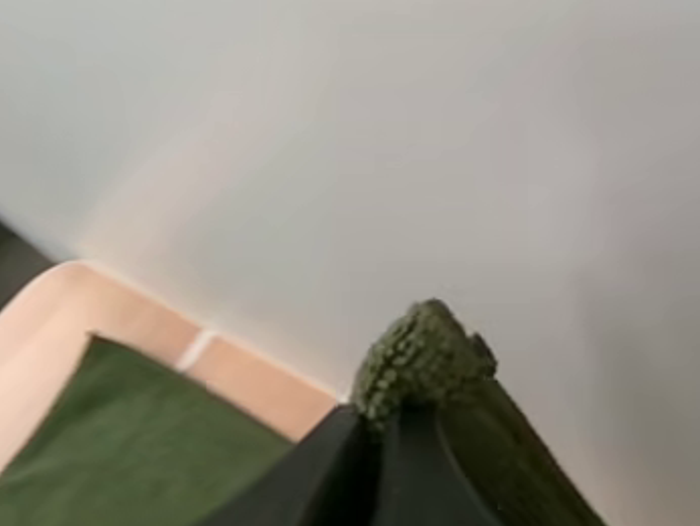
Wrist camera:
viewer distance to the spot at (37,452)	58.3 cm
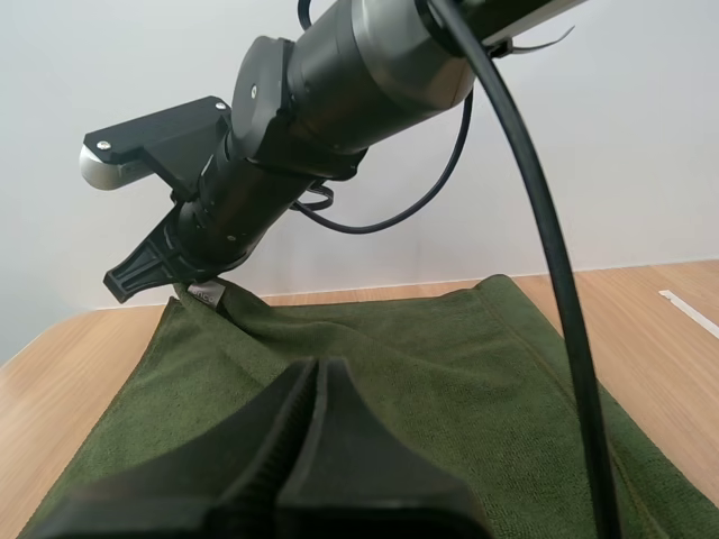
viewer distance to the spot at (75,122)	41.3 cm
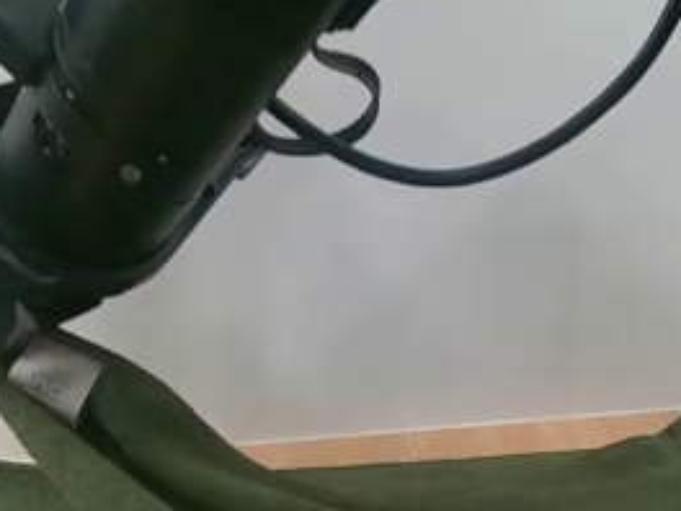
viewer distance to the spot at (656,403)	48.4 cm
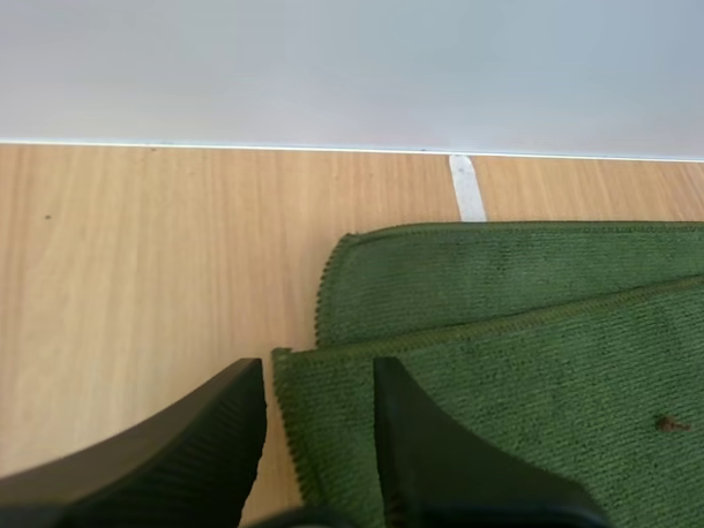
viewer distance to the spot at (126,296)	14.9 cm
